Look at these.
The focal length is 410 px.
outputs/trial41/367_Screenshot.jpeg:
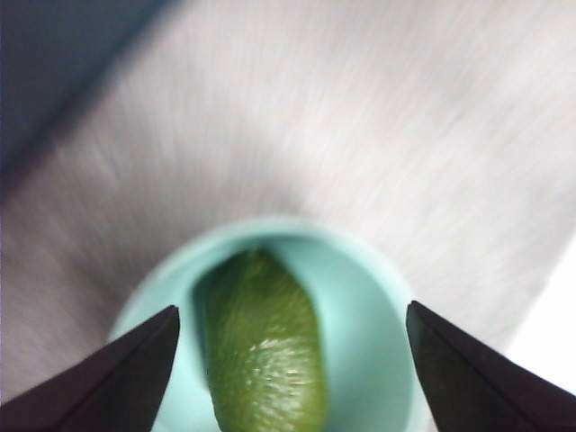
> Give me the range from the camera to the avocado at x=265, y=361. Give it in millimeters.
158 millimeters.
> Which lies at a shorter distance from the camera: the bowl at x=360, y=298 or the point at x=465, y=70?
The bowl at x=360, y=298.
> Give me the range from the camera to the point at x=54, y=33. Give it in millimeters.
187 millimeters.
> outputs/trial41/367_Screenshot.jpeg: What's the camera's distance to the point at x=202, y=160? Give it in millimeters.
204 millimeters.
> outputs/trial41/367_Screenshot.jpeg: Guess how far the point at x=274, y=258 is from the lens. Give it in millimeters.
175 millimeters.
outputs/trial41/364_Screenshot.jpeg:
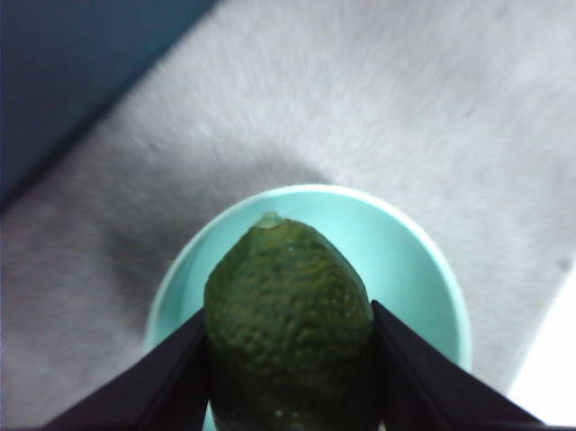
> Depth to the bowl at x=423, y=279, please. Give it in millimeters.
173 millimeters.
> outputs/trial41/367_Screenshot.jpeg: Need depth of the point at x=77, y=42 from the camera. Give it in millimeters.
189 millimeters.
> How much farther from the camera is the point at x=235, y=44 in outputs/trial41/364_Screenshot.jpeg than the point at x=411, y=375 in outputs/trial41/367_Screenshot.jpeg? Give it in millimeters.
53 millimeters.
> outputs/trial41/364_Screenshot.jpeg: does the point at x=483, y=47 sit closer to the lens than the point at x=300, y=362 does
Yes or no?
No.
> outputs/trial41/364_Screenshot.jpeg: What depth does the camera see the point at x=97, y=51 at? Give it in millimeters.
202 millimeters.
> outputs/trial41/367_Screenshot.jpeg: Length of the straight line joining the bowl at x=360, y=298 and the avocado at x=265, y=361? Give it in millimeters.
50 millimeters.
